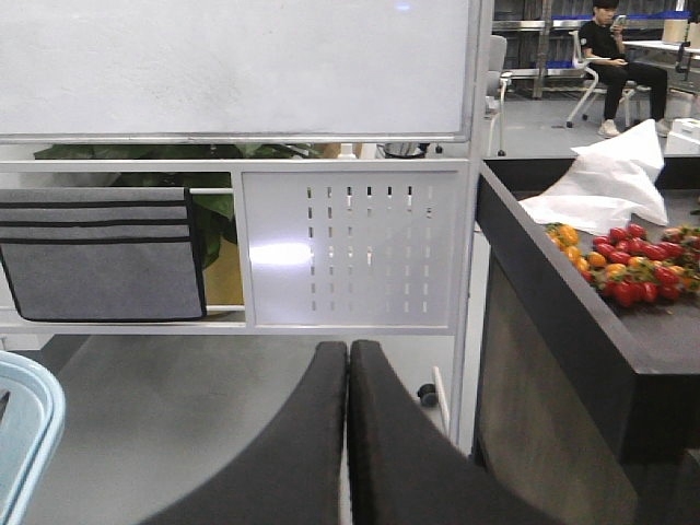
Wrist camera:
In this picture, how far from the camera is the perforated panel at x=350, y=246 in meters? Reply in plain English.
Around 1.125 meters.
What's the 3D distance the surface at x=217, y=361 to the white bag at x=608, y=181 in meters? Reply in plain English.
~1.337 meters
How far off is the grey fabric pocket at x=105, y=252 from whoever took this picture in meters? Reply in plain English.
I'd say 1.118 meters.
Quick one: depth of the white bag at x=608, y=181 in meters? Reply in plain English.
Close to 1.058 meters.
